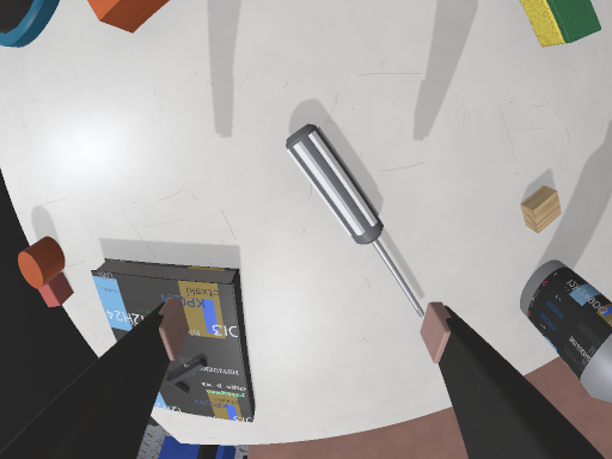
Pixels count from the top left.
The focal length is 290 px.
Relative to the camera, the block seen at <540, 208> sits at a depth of 6.5 in.
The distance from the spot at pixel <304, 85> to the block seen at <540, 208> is 7.5 in.
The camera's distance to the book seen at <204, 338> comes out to 7.9 in.
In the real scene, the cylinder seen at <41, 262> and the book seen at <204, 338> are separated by 6.2 in, point to point.
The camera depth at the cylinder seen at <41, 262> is 6.6 in.
